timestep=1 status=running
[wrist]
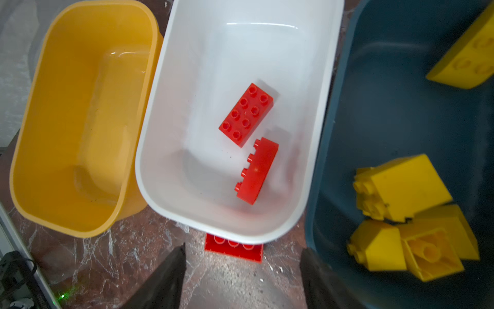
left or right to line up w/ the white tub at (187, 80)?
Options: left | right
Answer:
left
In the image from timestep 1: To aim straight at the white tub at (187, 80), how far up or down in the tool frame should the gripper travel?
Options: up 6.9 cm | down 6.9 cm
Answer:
up 6.9 cm
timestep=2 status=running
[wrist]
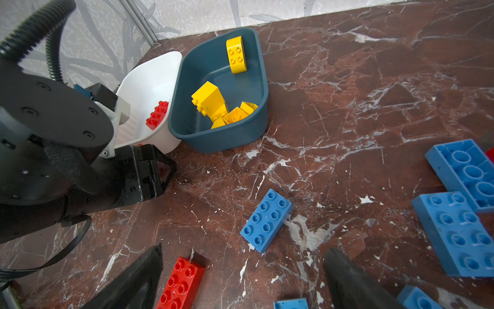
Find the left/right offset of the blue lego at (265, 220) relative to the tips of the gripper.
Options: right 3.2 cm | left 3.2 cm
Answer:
right 3.2 cm
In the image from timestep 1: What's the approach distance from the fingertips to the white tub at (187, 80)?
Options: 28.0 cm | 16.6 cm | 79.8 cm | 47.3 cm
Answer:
16.6 cm
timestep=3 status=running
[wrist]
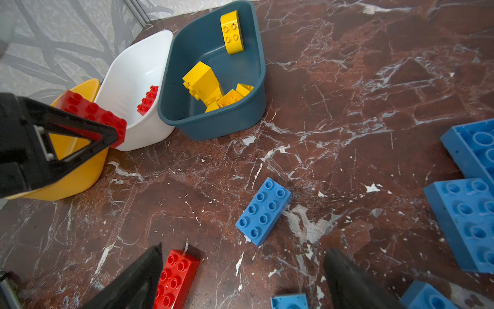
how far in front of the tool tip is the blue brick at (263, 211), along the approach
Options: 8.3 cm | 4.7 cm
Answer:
8.3 cm
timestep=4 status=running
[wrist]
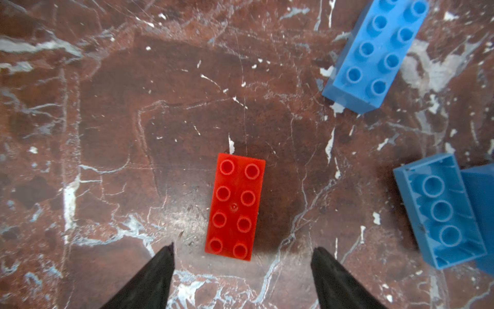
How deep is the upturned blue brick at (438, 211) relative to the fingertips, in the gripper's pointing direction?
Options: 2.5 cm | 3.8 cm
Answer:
2.5 cm
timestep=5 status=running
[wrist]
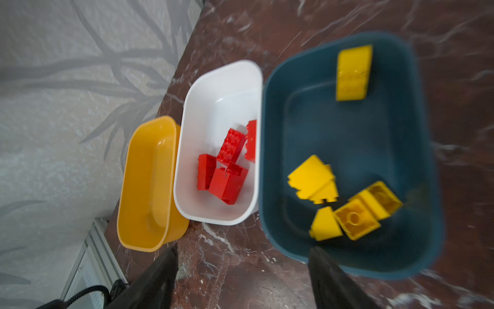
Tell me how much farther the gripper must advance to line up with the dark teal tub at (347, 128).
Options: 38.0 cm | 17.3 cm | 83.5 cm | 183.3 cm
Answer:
17.3 cm
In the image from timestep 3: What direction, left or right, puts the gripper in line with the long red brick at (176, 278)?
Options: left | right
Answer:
left
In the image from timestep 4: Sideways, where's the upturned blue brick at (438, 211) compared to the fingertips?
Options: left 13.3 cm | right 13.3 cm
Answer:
right 13.3 cm
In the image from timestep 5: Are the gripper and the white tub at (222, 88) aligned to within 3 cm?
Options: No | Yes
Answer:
No
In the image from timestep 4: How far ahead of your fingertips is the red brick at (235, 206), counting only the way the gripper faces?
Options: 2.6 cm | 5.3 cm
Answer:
2.6 cm
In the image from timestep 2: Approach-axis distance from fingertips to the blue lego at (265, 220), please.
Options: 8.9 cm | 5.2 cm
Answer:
8.9 cm
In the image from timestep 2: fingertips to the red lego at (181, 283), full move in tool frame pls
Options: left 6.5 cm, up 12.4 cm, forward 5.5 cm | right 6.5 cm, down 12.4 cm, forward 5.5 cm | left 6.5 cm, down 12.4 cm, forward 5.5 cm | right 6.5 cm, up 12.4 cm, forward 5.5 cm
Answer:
left 6.5 cm, down 12.4 cm, forward 5.5 cm
